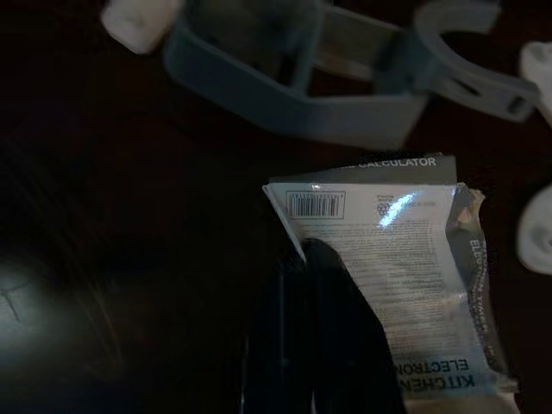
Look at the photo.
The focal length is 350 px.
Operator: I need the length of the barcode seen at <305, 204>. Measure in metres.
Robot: Looks like 0.019 metres.
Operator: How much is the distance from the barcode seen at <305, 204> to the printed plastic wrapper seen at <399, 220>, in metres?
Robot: About 0.033 metres, straight-line.
